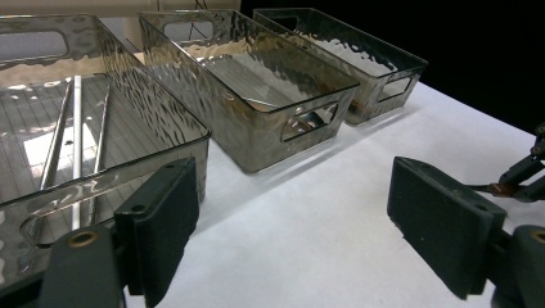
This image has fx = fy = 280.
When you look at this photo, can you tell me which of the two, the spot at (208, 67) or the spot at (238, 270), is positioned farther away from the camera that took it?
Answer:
the spot at (208, 67)
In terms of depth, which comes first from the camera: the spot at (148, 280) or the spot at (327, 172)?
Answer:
the spot at (148, 280)
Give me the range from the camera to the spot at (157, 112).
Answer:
270 millimeters
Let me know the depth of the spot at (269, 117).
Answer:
240 millimeters
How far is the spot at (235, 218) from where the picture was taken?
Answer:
241 millimeters
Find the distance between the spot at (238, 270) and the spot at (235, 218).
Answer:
46 millimeters
